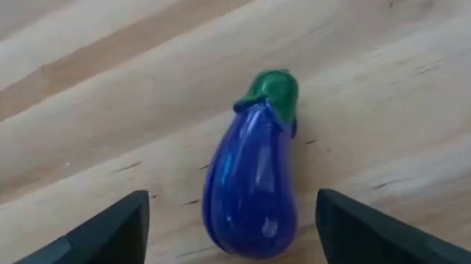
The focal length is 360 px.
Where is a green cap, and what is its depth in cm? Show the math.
Location: (274, 91)
Endpoints: (250, 85), (297, 101)
Size in the image = sqrt((297 - 250)^2 + (101 - 85)^2) = 50 px
Actual size ≈ 1.9 cm
Depth = focal length * actual size / size in the image = 360 * 1.9 / 50 = 13.7 cm
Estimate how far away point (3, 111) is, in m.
0.194
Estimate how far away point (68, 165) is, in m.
0.180
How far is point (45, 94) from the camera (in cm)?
18.9
